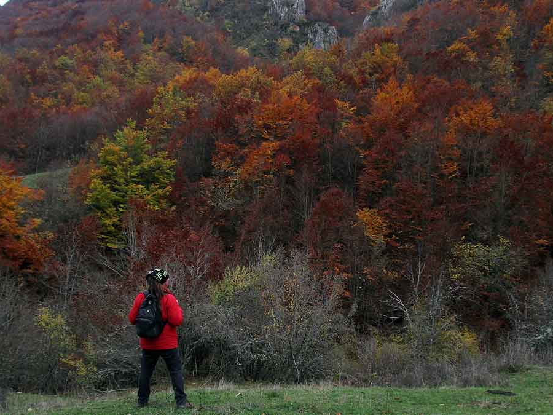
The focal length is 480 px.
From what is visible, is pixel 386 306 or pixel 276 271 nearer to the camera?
pixel 276 271

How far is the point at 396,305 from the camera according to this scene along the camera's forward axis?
64.8ft

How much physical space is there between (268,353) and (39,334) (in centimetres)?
785

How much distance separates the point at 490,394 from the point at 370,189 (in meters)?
28.5

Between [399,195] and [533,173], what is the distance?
356 inches

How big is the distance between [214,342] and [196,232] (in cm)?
1436

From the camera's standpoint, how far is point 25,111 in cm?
6424

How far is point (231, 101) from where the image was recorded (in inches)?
1830

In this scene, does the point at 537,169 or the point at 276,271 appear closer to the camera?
the point at 276,271

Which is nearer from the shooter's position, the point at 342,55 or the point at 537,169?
the point at 537,169

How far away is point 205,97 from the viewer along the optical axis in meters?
51.1

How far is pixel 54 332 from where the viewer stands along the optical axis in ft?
49.8

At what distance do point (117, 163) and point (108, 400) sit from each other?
3261 cm

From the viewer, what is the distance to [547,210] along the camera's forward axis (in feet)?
101

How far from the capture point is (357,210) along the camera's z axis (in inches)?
1294

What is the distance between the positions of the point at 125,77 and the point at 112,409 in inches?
2935

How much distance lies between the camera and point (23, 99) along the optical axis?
7251 cm

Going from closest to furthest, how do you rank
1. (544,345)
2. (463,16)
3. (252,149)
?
1. (544,345)
2. (252,149)
3. (463,16)

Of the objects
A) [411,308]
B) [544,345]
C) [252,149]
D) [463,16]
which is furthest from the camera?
[463,16]

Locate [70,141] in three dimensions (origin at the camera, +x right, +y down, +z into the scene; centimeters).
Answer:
(-2535, -809, 5951)

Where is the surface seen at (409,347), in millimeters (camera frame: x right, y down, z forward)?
(4240, 4442, 15353)

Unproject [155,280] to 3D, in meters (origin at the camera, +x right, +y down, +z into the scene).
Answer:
(-1.58, 0.95, 6.29)

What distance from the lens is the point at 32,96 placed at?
72.0 metres
